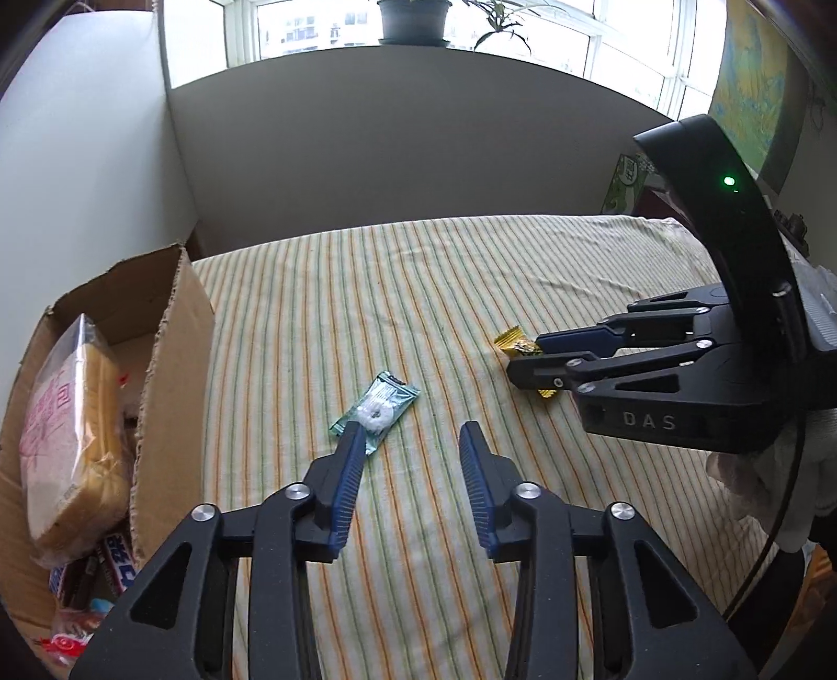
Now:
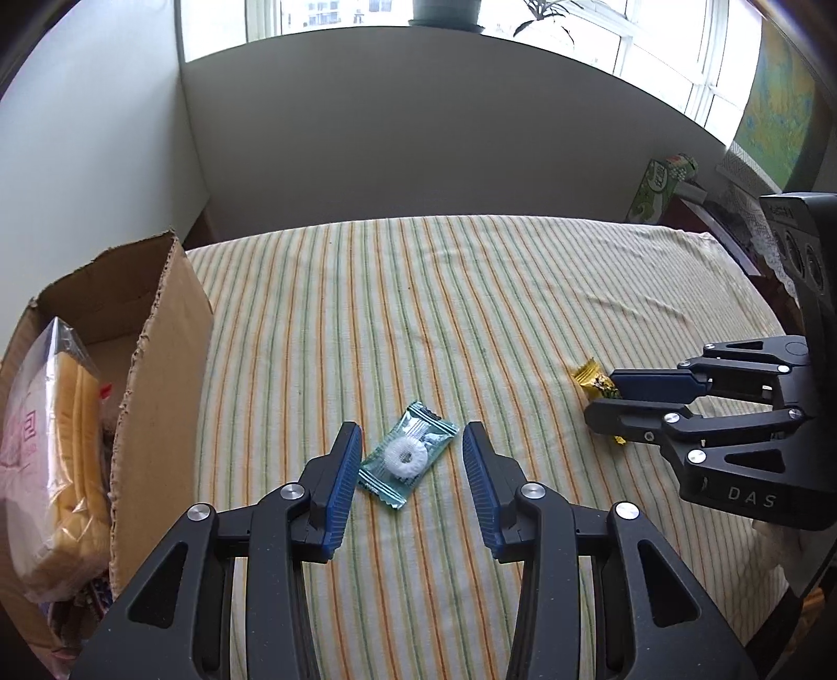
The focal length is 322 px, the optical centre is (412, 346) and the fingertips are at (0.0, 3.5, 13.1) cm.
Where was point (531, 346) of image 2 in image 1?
[485, 323]
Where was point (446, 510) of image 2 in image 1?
[412, 457]
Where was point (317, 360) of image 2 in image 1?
[303, 344]
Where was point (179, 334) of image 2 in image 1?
[189, 324]
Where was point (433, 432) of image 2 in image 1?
[398, 394]
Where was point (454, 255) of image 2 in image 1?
[417, 253]
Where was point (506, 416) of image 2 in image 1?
[462, 380]
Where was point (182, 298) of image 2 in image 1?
[191, 297]
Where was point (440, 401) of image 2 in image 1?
[404, 370]
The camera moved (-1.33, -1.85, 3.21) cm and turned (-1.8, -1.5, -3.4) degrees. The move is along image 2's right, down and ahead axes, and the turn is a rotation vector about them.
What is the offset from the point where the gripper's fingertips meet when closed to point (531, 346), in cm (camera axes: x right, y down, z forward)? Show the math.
Same point in image 1: (485, 323)
Lens distortion: too large to triangulate
Depth by eye ≈ 17.2 cm
Right of the camera ≈ 6.7 cm
Down from the camera ≈ -0.1 cm
Offset = (right, down, depth) − fingertips = (6.7, -0.1, 17.2) − (0.0, 3.5, 13.1) = (6.7, -3.6, 4.1) cm
Would closing now pinch that exact spot? no
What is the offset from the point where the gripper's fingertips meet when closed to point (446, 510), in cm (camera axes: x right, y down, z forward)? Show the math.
Same point in image 1: (412, 457)
Lens distortion: too large to triangulate
Depth by eye ≈ 11.8 cm
Right of the camera ≈ 1.4 cm
Down from the camera ≈ 6.6 cm
Offset = (right, down, depth) − fingertips = (1.4, 6.6, 11.8) − (0.0, 3.5, 13.1) = (1.4, 3.1, -1.3) cm
Would closing now pinch that exact spot? no
